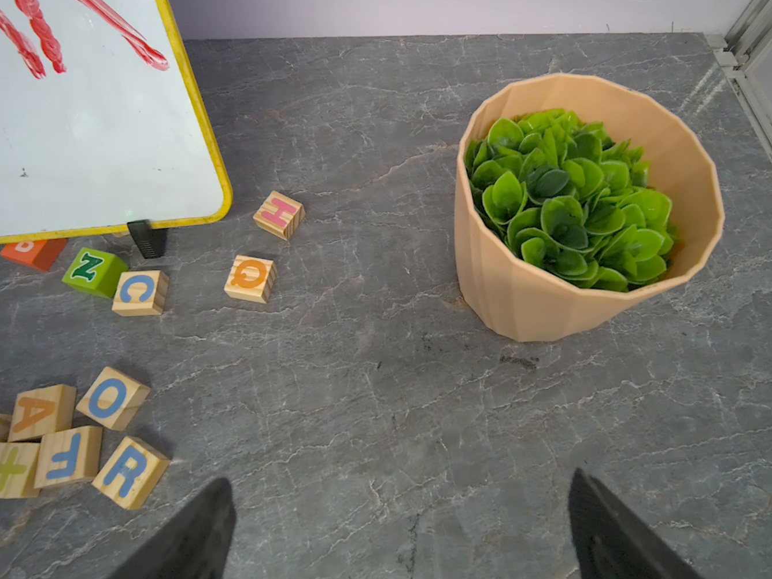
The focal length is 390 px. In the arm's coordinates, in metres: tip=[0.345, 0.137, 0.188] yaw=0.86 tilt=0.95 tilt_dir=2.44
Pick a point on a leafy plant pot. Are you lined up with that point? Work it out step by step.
Leafy plant pot: at (520, 298)
Where the gripper would land if it went straight down: (404, 503)
Offset right in the picture ≈ 0.063 m
Offset up in the picture ≈ 0.090 m
Picture right, in the arm's axes = (cos(yaw), sin(yaw)) = (cos(0.86), sin(0.86)) = (0.652, 0.758)
Picture up, in the arm's axes = (-sin(yaw), cos(yaw)) = (-0.758, 0.652)
Move = offset right × picture right + offset up × picture up = 0.063 × (0.652, 0.758) + 0.090 × (-0.758, 0.652) = (-0.027, 0.106) m
New position = tip + move = (0.345, 0.137) + (-0.027, 0.106) = (0.318, 0.243) m
Distance to move = √((-0.027)² + 0.106²) = 0.109 m
Lined up (within 0.02 m)? 0.109 ≥ 0.02, so no
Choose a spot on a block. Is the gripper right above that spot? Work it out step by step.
Block: at (40, 412)
Where the gripper would land if it went straight down: (404, 503)
Offset right in the picture ≈ -0.242 m
Offset up in the picture ≈ 0.048 m
Picture right, in the arm's axes = (cos(yaw), sin(yaw)) = (cos(0.86), sin(0.86)) = (0.652, 0.758)
Picture up, in the arm's axes = (-sin(yaw), cos(yaw)) = (-0.758, 0.652)
Move = offset right × picture right + offset up × picture up = -0.242 × (0.652, 0.758) + 0.048 × (-0.758, 0.652) = (-0.194, -0.152) m
New position = tip + move = (0.345, 0.137) + (-0.194, -0.152) = (0.151, -0.015) m
Distance to move = √((-0.194)² + (-0.152)²) = 0.246 m
Lined up (within 0.02 m)? 0.246 ≥ 0.02, so no
